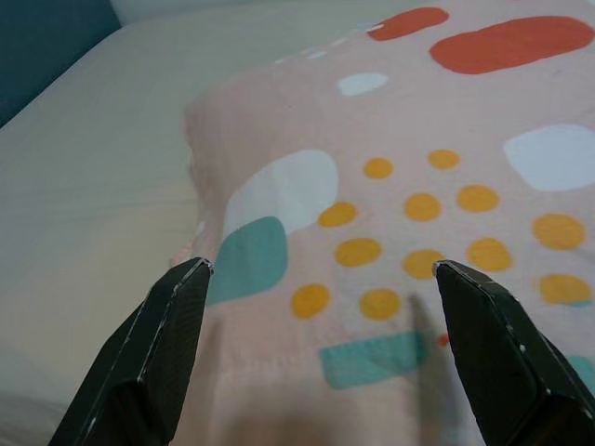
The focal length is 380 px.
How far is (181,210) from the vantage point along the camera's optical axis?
0.411 meters

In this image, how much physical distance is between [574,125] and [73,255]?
0.429 m

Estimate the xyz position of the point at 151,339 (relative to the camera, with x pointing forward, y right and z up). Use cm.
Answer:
(7.4, -2.9, -2.3)

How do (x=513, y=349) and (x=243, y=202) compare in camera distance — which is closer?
(x=513, y=349)

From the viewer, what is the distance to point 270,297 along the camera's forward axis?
0.147 meters

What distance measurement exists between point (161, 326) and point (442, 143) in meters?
0.136

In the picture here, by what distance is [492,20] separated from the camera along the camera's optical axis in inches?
8.29

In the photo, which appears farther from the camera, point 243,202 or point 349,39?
point 349,39

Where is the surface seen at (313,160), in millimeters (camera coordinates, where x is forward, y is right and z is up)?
(183, 6, 29)

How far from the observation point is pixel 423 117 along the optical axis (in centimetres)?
17.6

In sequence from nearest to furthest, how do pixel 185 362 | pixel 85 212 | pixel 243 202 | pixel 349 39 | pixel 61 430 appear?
pixel 61 430 < pixel 185 362 < pixel 243 202 < pixel 349 39 < pixel 85 212

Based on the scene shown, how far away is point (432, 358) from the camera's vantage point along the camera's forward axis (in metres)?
0.120

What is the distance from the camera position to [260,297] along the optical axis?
149 mm

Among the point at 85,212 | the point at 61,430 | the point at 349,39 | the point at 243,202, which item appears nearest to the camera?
the point at 61,430

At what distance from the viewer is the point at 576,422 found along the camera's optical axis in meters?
0.065

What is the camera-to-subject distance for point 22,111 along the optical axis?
2.336ft

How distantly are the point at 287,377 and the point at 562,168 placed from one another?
0.125 meters

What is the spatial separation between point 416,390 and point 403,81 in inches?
5.87

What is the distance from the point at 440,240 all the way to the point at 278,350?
0.070m

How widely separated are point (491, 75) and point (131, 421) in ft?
0.642

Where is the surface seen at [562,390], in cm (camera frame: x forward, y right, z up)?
(6.4, 4.4, -2.8)

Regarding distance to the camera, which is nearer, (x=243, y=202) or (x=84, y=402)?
(x=84, y=402)

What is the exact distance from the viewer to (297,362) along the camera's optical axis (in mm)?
129
